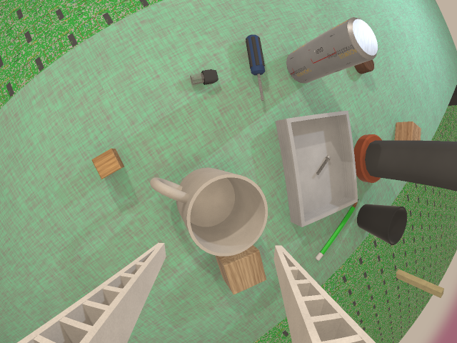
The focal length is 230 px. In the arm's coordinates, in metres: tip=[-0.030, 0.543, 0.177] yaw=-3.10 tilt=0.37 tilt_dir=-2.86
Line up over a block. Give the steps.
Block: at (108, 163)
Going straight down, the gripper lands at: (183, 201)
Gap right in the image ≈ -0.085 m
Gap up in the image ≈ 0.050 m
Image right, in the arm's axes = (cos(yaw), sin(yaw)) = (cos(-3.10), sin(-3.10)) = (-0.999, -0.042)
Image up, in the arm's axes = (-sin(yaw), cos(yaw)) = (0.042, -0.999)
Move = gap right · image right + gap up · image up = -0.085 · (-0.999, -0.042) + 0.050 · (0.042, -0.999) = (0.087, -0.046) m
Goal = tip + move = (-0.030, 0.543) + (0.087, -0.046) = (0.057, 0.497) m
Distance to move = √(0.087² + (-0.046)²) = 0.098 m
Lined up to begin with (within 0.02 m)? 0.098 ≥ 0.02, so no
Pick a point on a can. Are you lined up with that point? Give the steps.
Can: at (333, 51)
Going straight down, the gripper lands at: (183, 201)
Gap right in the image ≈ 0.152 m
Gap up in the image ≈ 0.178 m
Image right, in the arm's axes = (cos(yaw), sin(yaw)) = (cos(-3.10), sin(-3.10)) = (-0.999, -0.042)
Image up, in the arm's axes = (-sin(yaw), cos(yaw)) = (0.042, -0.999)
Move = gap right · image right + gap up · image up = 0.152 · (-0.999, -0.042) + 0.178 · (0.042, -0.999) = (-0.144, -0.184) m
Goal = tip + move = (-0.030, 0.543) + (-0.144, -0.184) = (-0.174, 0.359) m
Distance to move = √((-0.144)² + (-0.184)²) = 0.234 m
Lined up (within 0.02 m)? 0.234 ≥ 0.02, so no
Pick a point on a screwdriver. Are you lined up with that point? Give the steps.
Screwdriver: at (255, 58)
Going straight down, the gripper lands at: (183, 201)
Gap right in the image ≈ 0.090 m
Gap up in the image ≈ 0.183 m
Image right, in the arm's axes = (cos(yaw), sin(yaw)) = (cos(-3.10), sin(-3.10)) = (-0.999, -0.042)
Image up, in the arm's axes = (-sin(yaw), cos(yaw)) = (0.042, -0.999)
Move = gap right · image right + gap up · image up = 0.090 · (-0.999, -0.042) + 0.183 · (0.042, -0.999) = (-0.082, -0.187) m
Goal = tip + move = (-0.030, 0.543) + (-0.082, -0.187) = (-0.112, 0.356) m
Distance to move = √((-0.082)² + (-0.187)²) = 0.204 m
Lined up (within 0.02 m)? 0.204 ≥ 0.02, so no
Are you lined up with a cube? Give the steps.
Cube: at (242, 269)
Going straight down, the gripper lands at: (183, 201)
Gap right in the image ≈ 0.062 m
Gap up in the image ≈ -0.080 m
Image right, in the arm's axes = (cos(yaw), sin(yaw)) = (cos(-3.10), sin(-3.10)) = (-0.999, -0.042)
Image up, in the arm's axes = (-sin(yaw), cos(yaw)) = (0.042, -0.999)
Move = gap right · image right + gap up · image up = 0.062 · (-0.999, -0.042) + (-0.080) · (0.042, -0.999) = (-0.065, 0.077) m
Goal = tip + move = (-0.030, 0.543) + (-0.065, 0.077) = (-0.095, 0.620) m
Distance to move = √((-0.065)² + 0.077²) = 0.101 m
Lined up (within 0.02 m)? 0.101 ≥ 0.02, so no
